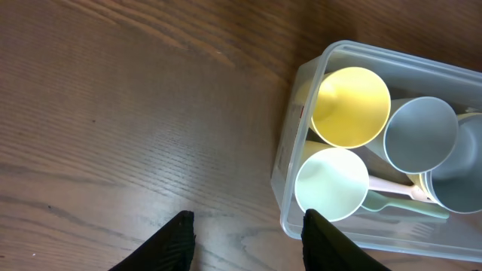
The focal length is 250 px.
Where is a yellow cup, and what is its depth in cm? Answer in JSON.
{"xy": [352, 108], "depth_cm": 27.4}
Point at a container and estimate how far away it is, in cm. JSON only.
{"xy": [439, 233], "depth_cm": 37.3}
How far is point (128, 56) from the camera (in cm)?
27.5
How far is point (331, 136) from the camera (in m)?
0.255
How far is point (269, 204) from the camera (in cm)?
33.1
